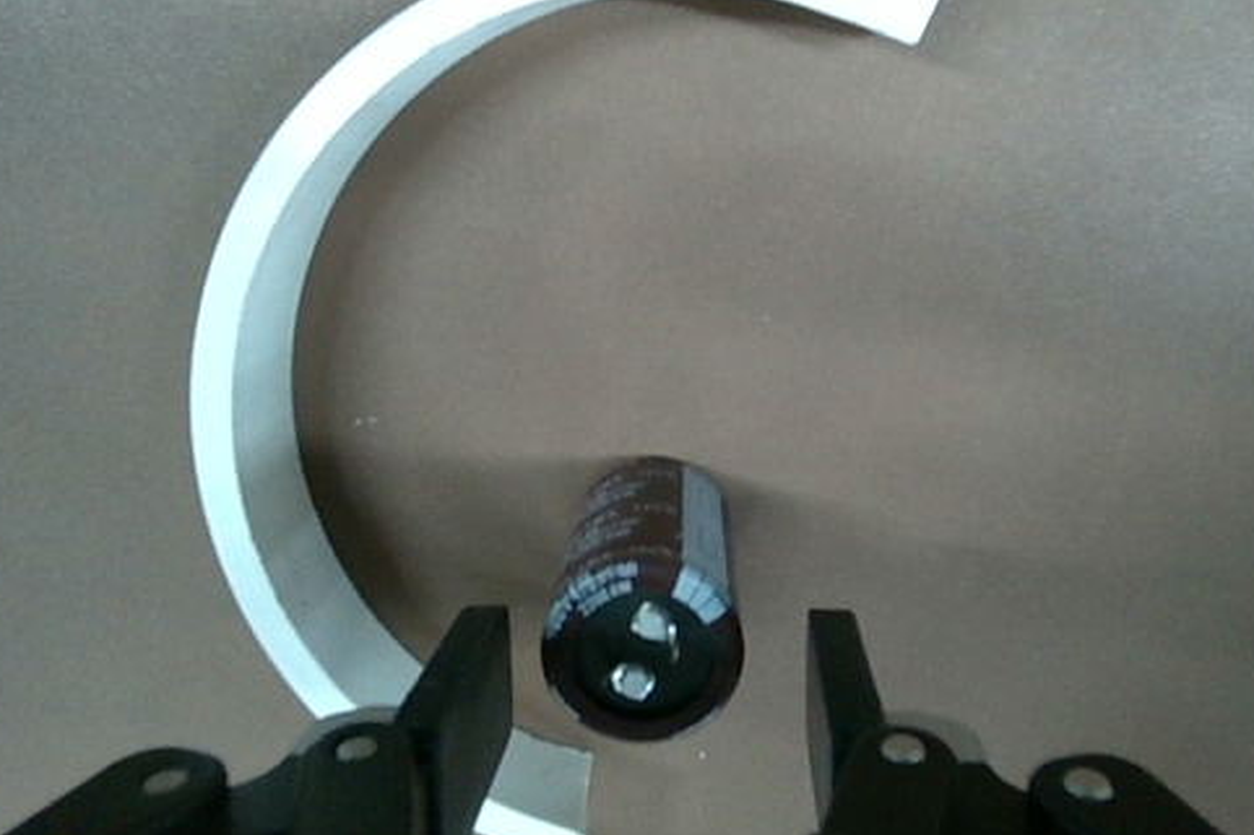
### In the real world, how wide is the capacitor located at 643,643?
2.6cm

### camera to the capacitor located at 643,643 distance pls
14.5cm

